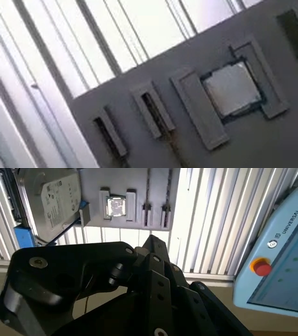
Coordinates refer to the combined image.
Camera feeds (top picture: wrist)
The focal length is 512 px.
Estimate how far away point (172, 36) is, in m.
0.365
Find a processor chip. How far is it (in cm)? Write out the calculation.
Location: (235, 93)
Edge pixels: (221, 68), (243, 111)
Size in pixels = sqrt((243 - 221)**2 + (111 - 68)**2) = 48 px
Real size ~ 3.3 cm
Distance from the camera = focal length * real size / size in pixels = 512 * 3.3 / 48 = 35.2 cm
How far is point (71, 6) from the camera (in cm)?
36.3
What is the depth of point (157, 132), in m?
0.340
